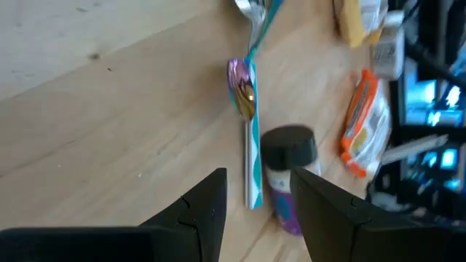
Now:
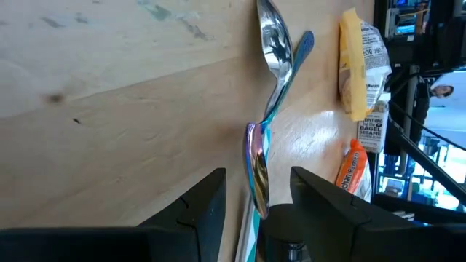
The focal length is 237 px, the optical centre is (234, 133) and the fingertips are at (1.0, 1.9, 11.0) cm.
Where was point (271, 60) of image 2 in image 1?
[243, 4]
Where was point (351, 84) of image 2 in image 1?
[345, 12]
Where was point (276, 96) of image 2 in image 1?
[255, 35]
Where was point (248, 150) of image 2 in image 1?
[231, 79]
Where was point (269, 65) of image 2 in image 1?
[241, 10]
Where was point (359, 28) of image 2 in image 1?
out of view
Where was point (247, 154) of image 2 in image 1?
[232, 82]
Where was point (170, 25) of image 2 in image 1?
out of view
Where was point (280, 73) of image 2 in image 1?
[254, 15]
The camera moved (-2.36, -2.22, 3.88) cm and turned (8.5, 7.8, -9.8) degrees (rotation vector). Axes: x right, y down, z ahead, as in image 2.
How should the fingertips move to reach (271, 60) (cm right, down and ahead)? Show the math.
In image 1: (243, 4)
Lens distortion: small
With the camera's turn undone = (243, 4) rotated by (-8.5, -7.8, 9.8) degrees = (229, 47)
Shift in x = 229 - 271 = -42 px
Pixels from centre = 229 - 234 = -5 px
Depth = (focal length * move right - pixels from centre * move ahead) / shift = (237 * (-2.36) - (-5) * 3.88) / (-42) = (-559.32 - (-19.4)) / (-42) = -539.92 / (-42) = 12.9 cm
Right of the camera = (x - centre x) * depth / focal length = (271 - 234) * 12.9 / 237 = 2.0 cm
Down from the camera = (y - centre y) * depth / focal length = (60 - 133) * 12.9 / 237 = -4.0 cm
From the fingertips = (right, down, depth) - fingertips = (2.0, -4.0, 12.9) - (1.0, 1.9, 11.0) = (1.0, -5.9, 1.9) cm
Would closing now pinch that exact spot? no
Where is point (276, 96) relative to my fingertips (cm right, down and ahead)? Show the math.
In image 1: (255, 35)
Lens distortion: small
With the camera's turn undone = (255, 35) rotated by (-8.5, -7.8, 9.8) degrees = (235, 76)
Shift in x = 235 - 276 = -41 px
Pixels from centre = 235 - 234 = 1 px
Depth = (focal length * move right - pixels from centre * move ahead) / shift = (237 * (-2.36) - 1 * 3.88) / (-41) = (-559.32 - 3.88) / (-41) = -563.2 / (-41) = 13.7 cm
Right of the camera = (x - centre x) * depth / focal length = (276 - 234) * 13.7 / 237 = 2.4 cm
Down from the camera = (y - centre y) * depth / focal length = (96 - 133) * 13.7 / 237 = -2.1 cm
From the fingertips = (right, down, depth) - fingertips = (2.4, -2.1, 13.7) - (1.0, 1.9, 11.0) = (1.4, -4.0, 2.7) cm
Would closing now pinch that exact spot? no
